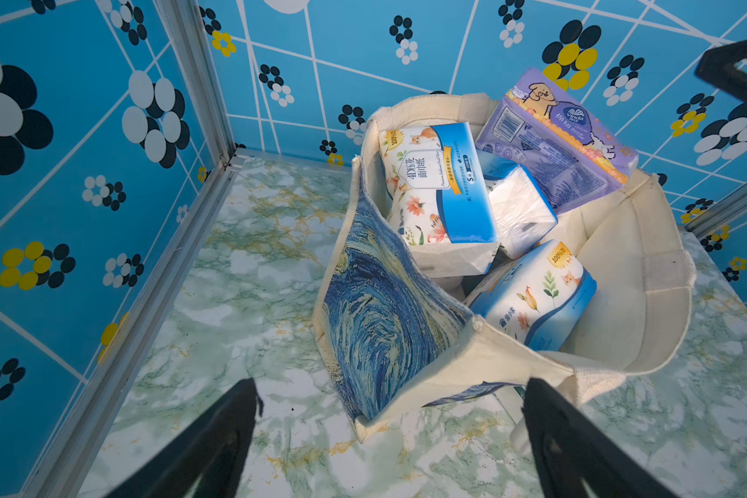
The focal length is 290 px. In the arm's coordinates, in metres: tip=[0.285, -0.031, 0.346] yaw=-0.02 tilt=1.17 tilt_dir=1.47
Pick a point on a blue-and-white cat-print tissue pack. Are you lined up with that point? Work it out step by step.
Blue-and-white cat-print tissue pack: pixel (441, 217)
Going straight down, the gripper lands at: (330, 462)
Offset right in the image ≈ 0.057 m
Offset up in the image ≈ 0.134 m
Image right, in the arm's axes = (cos(yaw), sin(yaw)) = (cos(-0.02), sin(-0.02)) = (1.000, -0.020)
Image up, in the arm's axes = (-sin(yaw), cos(yaw)) = (0.020, 1.000)
Move = offset right × image right + offset up × image up = 0.057 × (1.000, -0.020) + 0.134 × (0.020, 1.000) = (0.060, 0.133) m
Target = tip + move = (0.285, -0.031) + (0.060, 0.133) = (0.345, 0.102) m
Length of the move = √(0.060² + 0.133²) = 0.146 m
Lined up (within 0.02 m)? 0.146 ≥ 0.02, so no
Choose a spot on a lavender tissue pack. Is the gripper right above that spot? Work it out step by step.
Lavender tissue pack: pixel (541, 131)
Going straight down, the gripper lands at: (330, 462)
Offset right in the image ≈ 0.159 m
Offset up in the image ≈ 0.227 m
Image right, in the arm's axes = (cos(yaw), sin(yaw)) = (cos(-0.02), sin(-0.02)) = (1.000, -0.020)
Image up, in the arm's axes = (-sin(yaw), cos(yaw)) = (0.020, 1.000)
Move = offset right × image right + offset up × image up = 0.159 × (1.000, -0.020) + 0.227 × (0.020, 1.000) = (0.164, 0.224) m
Target = tip + move = (0.285, -0.031) + (0.164, 0.224) = (0.449, 0.193) m
Length of the move = √(0.164² + 0.224²) = 0.278 m
Lined up (within 0.02 m)? 0.278 ≥ 0.02, so no
